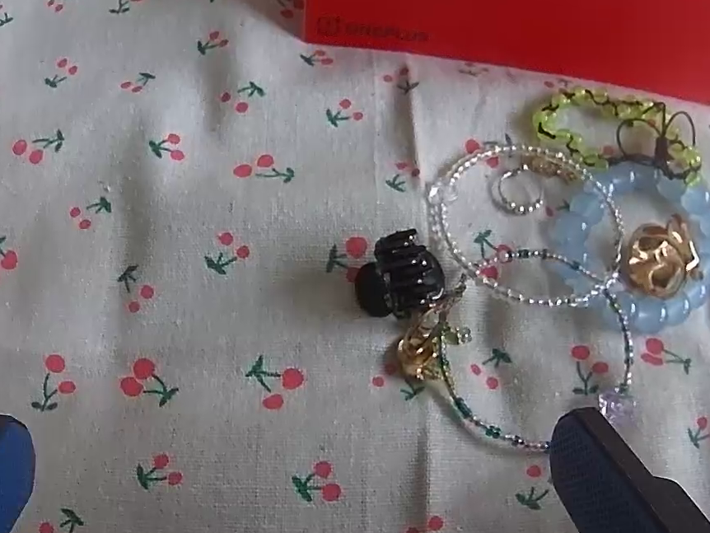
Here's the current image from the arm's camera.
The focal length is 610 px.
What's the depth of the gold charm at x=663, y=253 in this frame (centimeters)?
17.4 cm
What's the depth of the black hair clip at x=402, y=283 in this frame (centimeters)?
15.8 cm
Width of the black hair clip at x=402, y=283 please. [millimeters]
25 mm
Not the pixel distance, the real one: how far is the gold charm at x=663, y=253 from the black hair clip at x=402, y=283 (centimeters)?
9.5 cm
